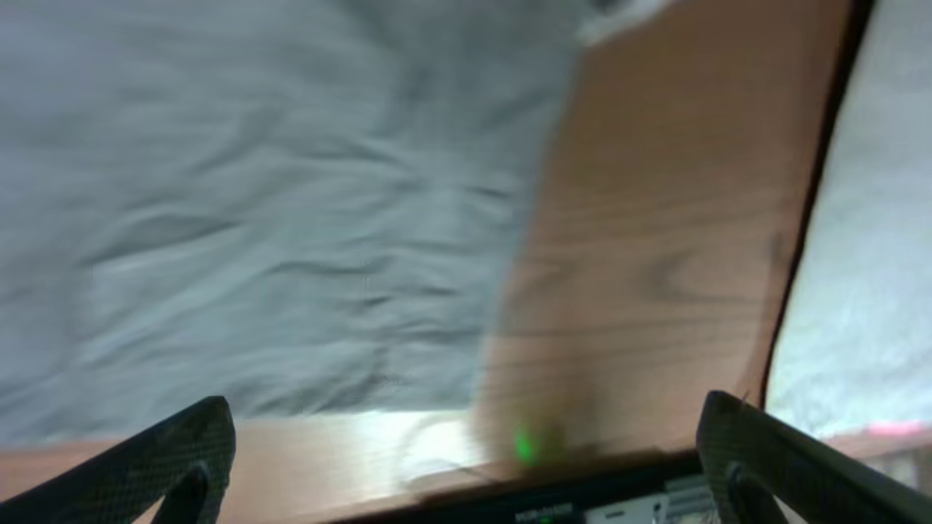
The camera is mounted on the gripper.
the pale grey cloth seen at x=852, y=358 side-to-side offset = 11.2 in to the right.
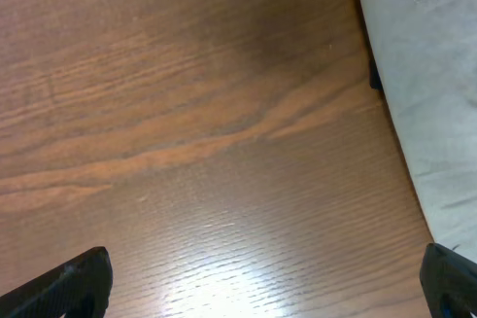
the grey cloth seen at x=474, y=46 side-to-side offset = 6.0 in to the right.
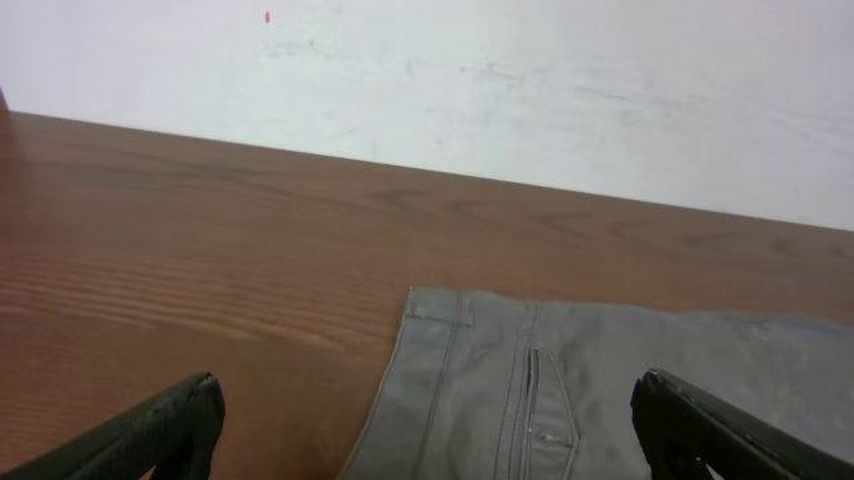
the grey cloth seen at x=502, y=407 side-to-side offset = 2.0 in to the right.
